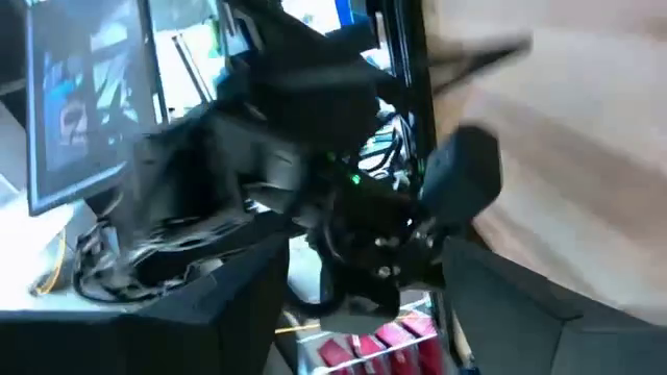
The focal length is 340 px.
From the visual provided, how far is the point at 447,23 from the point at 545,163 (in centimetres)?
15.0

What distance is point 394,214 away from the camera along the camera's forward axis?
0.206 metres

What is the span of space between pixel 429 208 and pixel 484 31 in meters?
0.145

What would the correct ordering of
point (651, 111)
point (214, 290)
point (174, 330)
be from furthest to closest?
1. point (651, 111)
2. point (214, 290)
3. point (174, 330)

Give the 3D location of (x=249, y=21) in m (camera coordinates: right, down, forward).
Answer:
(-0.041, -0.080, 0.159)

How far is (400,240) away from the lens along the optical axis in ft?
0.677

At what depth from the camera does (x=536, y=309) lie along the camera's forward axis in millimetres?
63

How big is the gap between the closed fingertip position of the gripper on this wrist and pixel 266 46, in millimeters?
109

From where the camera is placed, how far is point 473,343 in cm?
8.6

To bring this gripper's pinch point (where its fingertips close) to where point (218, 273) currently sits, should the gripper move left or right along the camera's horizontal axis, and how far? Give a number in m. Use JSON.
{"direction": "left", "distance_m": 0.036}

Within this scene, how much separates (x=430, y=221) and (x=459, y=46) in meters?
0.172

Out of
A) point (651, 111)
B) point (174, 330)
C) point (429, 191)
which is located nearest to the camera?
point (174, 330)

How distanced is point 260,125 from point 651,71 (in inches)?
6.73

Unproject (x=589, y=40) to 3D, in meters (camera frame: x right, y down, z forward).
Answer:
(0.123, -0.073, 0.162)

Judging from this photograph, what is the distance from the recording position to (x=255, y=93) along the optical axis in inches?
6.14

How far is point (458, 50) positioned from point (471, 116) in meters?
0.058

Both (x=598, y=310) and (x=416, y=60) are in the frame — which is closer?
(x=598, y=310)

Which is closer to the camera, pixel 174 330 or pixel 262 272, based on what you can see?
pixel 174 330

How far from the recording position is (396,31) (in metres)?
0.358

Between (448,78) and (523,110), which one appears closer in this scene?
(523,110)

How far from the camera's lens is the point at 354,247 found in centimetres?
19.5

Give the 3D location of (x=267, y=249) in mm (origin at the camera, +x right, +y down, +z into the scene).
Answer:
(-18, 15, 88)

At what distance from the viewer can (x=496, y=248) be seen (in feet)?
1.101

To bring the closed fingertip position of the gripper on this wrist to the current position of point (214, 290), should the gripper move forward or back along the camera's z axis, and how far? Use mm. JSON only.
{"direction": "back", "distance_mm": 44}

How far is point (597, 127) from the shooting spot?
0.174m

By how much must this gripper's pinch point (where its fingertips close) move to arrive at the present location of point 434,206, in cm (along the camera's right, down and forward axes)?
(4.6, -1.0, 8.6)

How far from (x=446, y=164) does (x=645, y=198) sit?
93mm
